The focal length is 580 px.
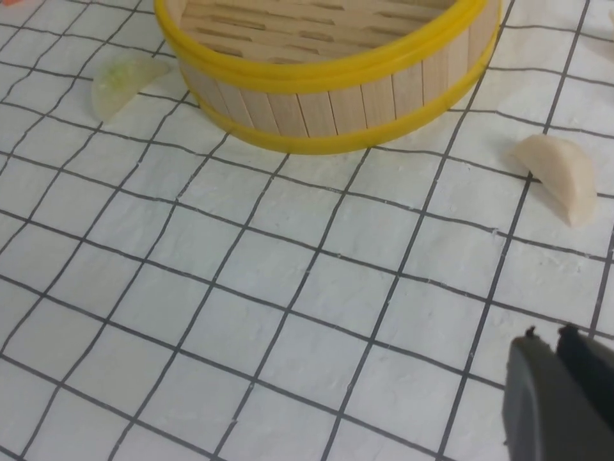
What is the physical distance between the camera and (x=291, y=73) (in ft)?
1.04

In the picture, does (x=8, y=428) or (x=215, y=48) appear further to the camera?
(x=215, y=48)

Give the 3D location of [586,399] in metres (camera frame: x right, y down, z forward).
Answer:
(0.042, 0.026, 0.087)

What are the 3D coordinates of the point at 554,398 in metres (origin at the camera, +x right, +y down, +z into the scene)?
(0.037, 0.025, 0.087)

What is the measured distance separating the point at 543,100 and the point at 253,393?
0.801 ft

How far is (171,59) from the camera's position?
1.472ft

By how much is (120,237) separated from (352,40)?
0.19 m

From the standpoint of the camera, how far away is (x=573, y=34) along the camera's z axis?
380mm

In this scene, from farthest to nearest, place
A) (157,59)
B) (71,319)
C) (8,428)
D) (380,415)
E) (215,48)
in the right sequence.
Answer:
(157,59), (215,48), (71,319), (8,428), (380,415)

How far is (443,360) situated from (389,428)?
1.65 inches

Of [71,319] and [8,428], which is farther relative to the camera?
[71,319]

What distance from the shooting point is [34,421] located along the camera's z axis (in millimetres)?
307

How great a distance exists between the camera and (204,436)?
0.28 meters

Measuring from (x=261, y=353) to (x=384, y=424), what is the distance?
0.241 ft

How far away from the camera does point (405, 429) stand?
10.49 inches

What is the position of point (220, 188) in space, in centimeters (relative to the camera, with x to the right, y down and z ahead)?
(-5.5, -2.6, 36.8)

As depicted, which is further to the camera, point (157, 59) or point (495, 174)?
point (157, 59)

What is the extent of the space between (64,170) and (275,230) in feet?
0.55

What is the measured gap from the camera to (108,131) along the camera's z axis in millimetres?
419

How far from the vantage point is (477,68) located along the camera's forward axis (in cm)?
36.9

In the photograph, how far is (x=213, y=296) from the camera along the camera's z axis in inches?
12.88

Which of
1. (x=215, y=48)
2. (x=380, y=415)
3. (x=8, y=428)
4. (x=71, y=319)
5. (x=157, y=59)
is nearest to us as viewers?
(x=380, y=415)

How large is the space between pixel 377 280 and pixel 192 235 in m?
0.12
